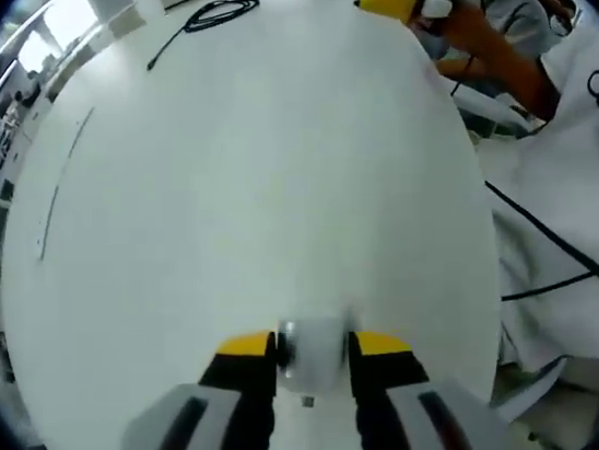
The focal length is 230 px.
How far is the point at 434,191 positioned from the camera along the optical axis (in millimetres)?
157

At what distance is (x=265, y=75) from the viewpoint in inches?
8.28

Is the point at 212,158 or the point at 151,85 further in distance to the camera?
the point at 151,85

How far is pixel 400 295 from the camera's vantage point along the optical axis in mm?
138

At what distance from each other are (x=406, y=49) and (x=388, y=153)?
19.4 centimetres

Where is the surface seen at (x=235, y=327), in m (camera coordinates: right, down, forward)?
(-0.044, 0.070, 0.142)

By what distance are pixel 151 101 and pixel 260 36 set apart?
174mm

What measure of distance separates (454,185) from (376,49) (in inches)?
7.85

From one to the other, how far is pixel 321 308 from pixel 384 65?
258 mm

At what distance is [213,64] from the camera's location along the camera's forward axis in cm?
23.0

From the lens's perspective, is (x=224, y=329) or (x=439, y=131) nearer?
(x=224, y=329)

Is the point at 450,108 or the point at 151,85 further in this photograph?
the point at 151,85

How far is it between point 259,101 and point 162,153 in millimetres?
109

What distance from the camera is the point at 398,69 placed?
0.20m

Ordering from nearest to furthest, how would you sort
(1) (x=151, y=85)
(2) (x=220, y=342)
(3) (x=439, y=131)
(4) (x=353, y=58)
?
(2) (x=220, y=342) < (3) (x=439, y=131) < (4) (x=353, y=58) < (1) (x=151, y=85)

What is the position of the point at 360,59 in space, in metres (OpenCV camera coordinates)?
(0.068, -0.191, 0.209)

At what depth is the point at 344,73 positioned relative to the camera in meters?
0.20

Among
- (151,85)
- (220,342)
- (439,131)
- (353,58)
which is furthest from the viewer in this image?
(151,85)

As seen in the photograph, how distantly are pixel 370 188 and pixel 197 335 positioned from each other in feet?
0.55

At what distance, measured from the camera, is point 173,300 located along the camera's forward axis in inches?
5.92

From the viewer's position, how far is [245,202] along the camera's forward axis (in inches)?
6.59

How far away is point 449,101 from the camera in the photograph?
184 mm

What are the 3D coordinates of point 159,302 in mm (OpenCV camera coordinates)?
(-112, 61, 151)
